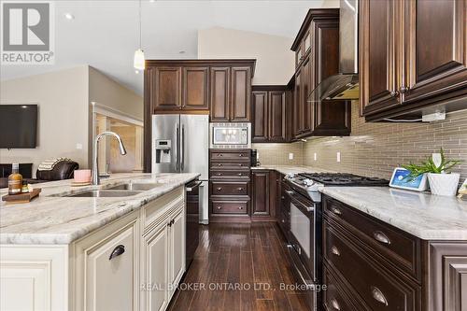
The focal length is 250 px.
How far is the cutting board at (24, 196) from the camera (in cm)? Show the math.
Edges: (2, 200), (41, 191)
Physical size ≈ 18.6 cm
Size in pixels = √((41 - 2)² + (200 - 191)²) = 40 px
Depth = focal length · physical size / size in pixels = 250 · 18.6 / 40 = 116.2 cm
